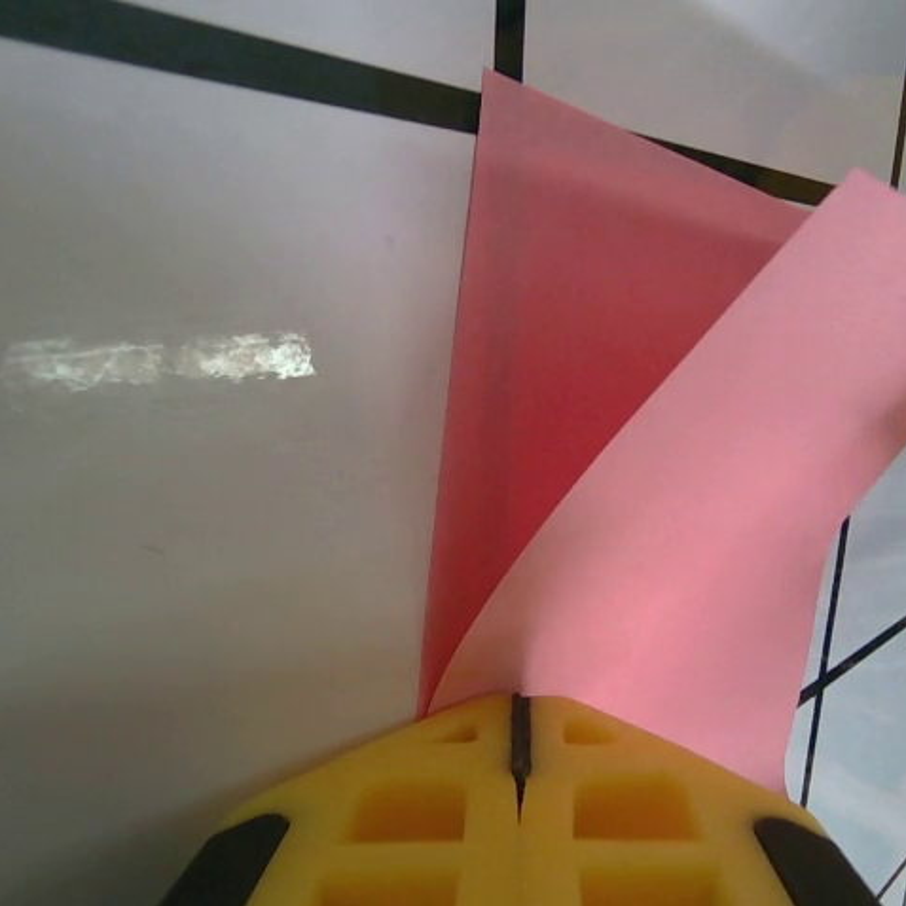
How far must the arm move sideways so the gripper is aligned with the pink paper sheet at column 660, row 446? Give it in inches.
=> right 0.8 in
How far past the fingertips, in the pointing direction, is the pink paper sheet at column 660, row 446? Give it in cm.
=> 2.7 cm
